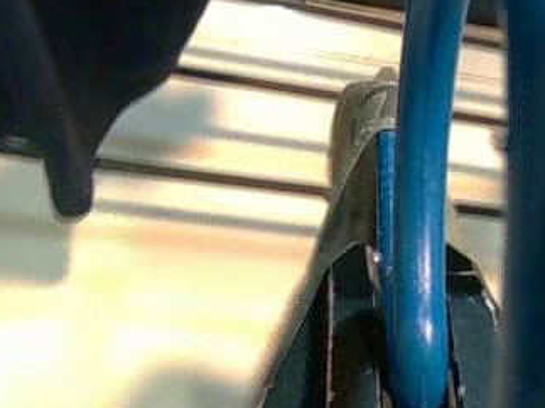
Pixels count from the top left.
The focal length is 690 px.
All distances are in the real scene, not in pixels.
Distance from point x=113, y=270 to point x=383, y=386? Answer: 651 mm.
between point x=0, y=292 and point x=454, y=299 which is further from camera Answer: Point x=0, y=292.
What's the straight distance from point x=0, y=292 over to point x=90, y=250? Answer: 88 mm.
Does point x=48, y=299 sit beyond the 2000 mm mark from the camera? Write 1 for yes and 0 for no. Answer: 0
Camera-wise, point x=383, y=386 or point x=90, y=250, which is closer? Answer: Point x=383, y=386.
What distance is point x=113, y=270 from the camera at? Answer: 698 mm.
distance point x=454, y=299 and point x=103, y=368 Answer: 632 mm.
